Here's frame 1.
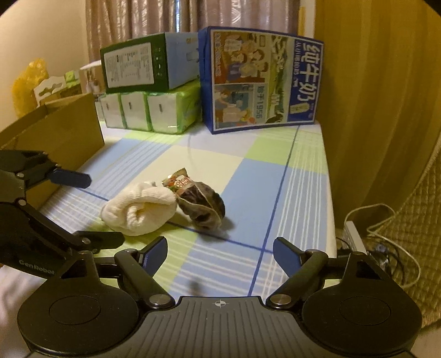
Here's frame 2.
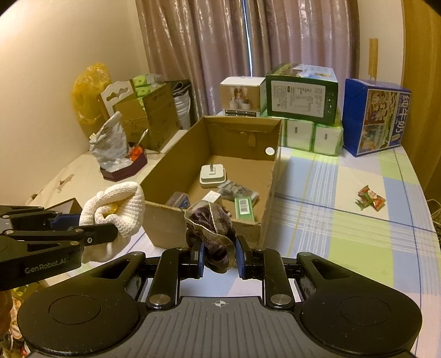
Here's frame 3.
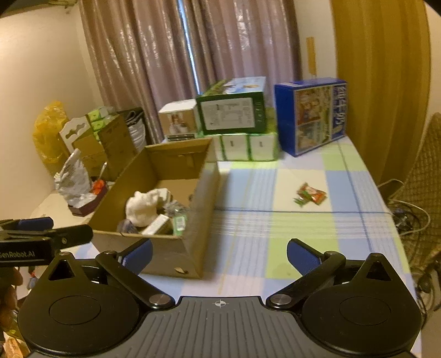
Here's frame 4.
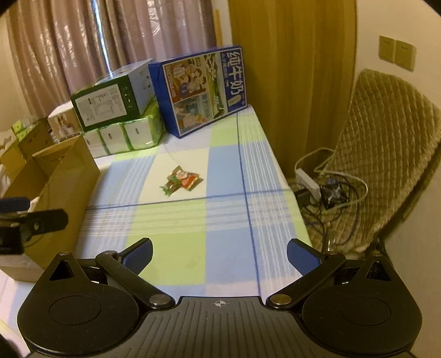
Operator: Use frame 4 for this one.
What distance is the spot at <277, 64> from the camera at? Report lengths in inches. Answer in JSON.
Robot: {"answer_in": 24}
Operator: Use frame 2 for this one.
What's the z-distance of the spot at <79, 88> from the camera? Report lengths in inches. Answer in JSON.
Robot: {"answer_in": 44}
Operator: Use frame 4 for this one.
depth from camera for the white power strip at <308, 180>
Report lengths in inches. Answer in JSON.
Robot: {"answer_in": 29}
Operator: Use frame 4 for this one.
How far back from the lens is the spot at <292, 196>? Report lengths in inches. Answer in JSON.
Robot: {"answer_in": 15}
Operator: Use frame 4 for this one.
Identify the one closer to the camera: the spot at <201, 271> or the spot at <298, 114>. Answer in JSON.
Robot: {"answer": "spot at <201, 271>"}
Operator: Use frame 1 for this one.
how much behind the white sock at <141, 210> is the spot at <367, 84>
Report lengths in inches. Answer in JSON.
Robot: {"answer_in": 7}
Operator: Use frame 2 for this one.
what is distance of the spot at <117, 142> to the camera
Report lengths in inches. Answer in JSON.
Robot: {"answer_in": 45}
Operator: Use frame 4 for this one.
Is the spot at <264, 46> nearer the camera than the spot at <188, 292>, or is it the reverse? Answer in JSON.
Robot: {"answer": "spot at <188, 292>"}
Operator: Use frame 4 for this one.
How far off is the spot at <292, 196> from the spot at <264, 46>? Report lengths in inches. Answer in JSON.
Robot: {"answer_in": 21}
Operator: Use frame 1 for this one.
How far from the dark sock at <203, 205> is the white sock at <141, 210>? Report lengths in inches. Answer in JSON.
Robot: {"answer_in": 3}
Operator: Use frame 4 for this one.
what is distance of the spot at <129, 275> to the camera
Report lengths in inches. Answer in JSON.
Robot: {"answer_in": 3}
